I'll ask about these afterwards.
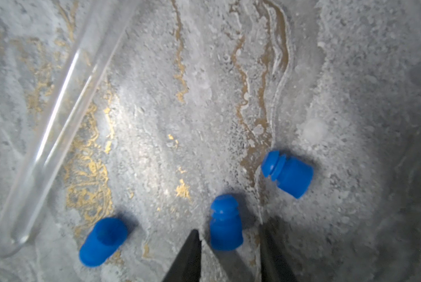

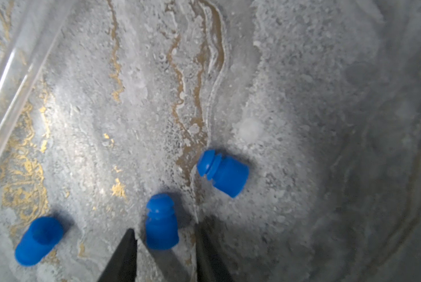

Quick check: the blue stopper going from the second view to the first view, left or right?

Right.

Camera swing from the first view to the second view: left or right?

Right.

